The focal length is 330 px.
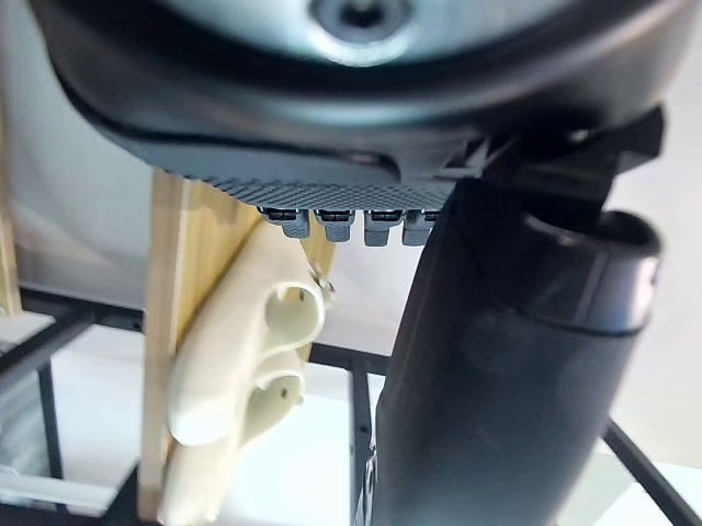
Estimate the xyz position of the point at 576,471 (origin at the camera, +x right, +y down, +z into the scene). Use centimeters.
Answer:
(4.0, 3.6, 6.1)

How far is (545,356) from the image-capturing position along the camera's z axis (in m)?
0.050

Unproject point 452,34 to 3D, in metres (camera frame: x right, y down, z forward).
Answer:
(0.012, -0.033, 0.044)

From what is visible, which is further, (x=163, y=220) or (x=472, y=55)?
(x=163, y=220)

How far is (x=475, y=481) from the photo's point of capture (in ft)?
0.207

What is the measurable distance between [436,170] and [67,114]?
0.411 m

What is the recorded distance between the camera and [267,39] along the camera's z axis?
0.046 meters

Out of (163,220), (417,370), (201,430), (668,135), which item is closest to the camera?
(417,370)

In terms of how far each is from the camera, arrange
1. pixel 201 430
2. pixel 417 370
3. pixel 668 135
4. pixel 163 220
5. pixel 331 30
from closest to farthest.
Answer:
pixel 331 30, pixel 417 370, pixel 163 220, pixel 201 430, pixel 668 135

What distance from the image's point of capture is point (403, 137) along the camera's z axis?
0.179 ft

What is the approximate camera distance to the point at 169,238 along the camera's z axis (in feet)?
0.400

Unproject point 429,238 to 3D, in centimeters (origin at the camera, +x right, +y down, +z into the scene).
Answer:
(1.3, -0.8, 6.6)

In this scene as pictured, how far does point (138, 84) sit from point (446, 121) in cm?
4.9

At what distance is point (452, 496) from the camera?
0.066 m

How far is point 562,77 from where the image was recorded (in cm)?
4.6

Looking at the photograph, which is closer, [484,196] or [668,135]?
[484,196]

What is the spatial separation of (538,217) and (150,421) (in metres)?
0.180

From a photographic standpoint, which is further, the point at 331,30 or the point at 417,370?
the point at 417,370

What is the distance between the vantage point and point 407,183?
70 millimetres

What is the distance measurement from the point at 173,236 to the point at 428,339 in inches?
4.21

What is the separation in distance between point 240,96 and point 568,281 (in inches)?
2.23

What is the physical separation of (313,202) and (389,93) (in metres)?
0.043

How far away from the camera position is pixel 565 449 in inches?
2.27
